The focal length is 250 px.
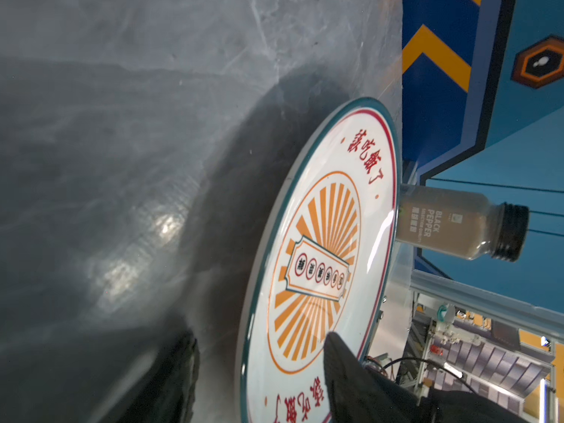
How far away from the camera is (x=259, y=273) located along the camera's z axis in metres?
0.081

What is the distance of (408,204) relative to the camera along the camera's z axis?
0.233 metres

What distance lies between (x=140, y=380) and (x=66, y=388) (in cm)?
2.2

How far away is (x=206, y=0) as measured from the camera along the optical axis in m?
0.075

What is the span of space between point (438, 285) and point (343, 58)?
0.562 metres

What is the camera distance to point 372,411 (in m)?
0.064

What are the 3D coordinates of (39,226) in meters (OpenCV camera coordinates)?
(-0.055, 0.003, 0.052)

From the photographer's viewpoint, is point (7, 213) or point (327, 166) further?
point (327, 166)

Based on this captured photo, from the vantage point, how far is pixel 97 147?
0.059m

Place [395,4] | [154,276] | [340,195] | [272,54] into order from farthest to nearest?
[395,4]
[340,195]
[272,54]
[154,276]

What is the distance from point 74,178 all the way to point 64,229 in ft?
0.038

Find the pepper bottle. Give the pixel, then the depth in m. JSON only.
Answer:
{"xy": [454, 224], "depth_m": 0.217}

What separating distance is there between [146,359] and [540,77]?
1.336ft

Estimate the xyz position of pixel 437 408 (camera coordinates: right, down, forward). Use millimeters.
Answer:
(128, 154, 227)

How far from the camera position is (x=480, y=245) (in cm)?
21.3

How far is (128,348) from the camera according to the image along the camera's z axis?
75mm

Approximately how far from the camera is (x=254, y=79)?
98 millimetres

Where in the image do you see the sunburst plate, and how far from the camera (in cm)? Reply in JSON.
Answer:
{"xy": [318, 257], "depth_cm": 16.0}

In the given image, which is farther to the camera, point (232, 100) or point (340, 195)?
point (340, 195)
